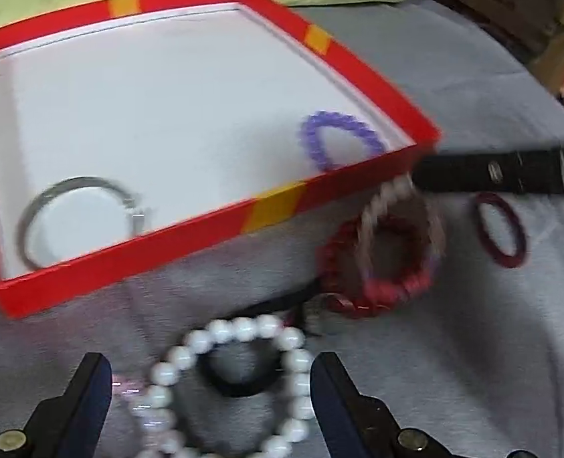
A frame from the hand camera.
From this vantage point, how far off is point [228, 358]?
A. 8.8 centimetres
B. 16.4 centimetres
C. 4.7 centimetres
B. 16.4 centimetres
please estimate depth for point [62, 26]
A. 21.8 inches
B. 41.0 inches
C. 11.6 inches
C. 11.6 inches
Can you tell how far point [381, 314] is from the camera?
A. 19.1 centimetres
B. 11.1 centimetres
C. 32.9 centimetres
A. 19.1 centimetres
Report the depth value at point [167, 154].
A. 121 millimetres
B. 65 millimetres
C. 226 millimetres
C. 226 millimetres
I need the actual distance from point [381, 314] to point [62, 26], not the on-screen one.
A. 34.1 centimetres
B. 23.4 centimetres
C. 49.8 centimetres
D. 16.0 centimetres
A. 34.1 centimetres
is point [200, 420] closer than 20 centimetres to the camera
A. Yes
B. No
A. Yes
